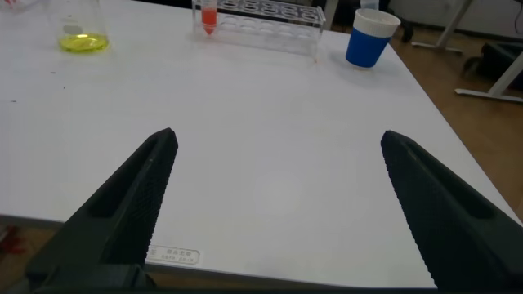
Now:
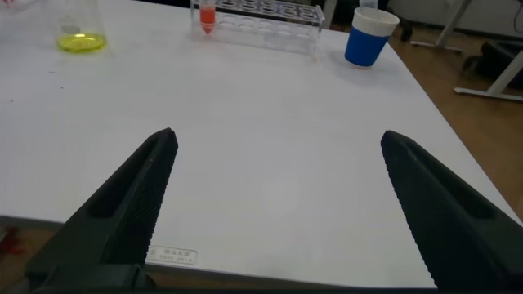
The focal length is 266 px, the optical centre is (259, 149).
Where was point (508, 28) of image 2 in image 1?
[509, 29]
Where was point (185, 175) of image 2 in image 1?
[186, 175]
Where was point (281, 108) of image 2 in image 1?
[282, 108]
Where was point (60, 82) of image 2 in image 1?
[62, 83]
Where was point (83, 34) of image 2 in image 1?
[86, 35]
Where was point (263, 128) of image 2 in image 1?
[264, 129]
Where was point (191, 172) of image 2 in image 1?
[193, 173]
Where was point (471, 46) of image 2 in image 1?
[472, 48]
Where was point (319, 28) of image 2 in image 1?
[321, 30]
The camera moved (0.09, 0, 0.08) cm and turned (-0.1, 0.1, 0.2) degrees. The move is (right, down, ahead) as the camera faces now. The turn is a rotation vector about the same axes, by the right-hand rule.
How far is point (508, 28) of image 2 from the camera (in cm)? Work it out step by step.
Match in image 1: (509, 29)
Lens distortion: small
Corrected for the turn = (509, 29) rotated by (0.1, -0.1, -0.2) degrees = (508, 28)
Disparity in x = 508 - 508 = 0 px, too small to triangulate
Depth ≈ 312.6 cm
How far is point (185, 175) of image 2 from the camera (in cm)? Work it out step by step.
Match in image 1: (186, 175)
Lens distortion: small
Corrected for the turn = (186, 175) rotated by (0.1, -0.1, -0.2) degrees = (186, 175)
Disparity in x = 186 - 185 = 1 px, too small to triangulate
Depth ≈ 27.3 cm
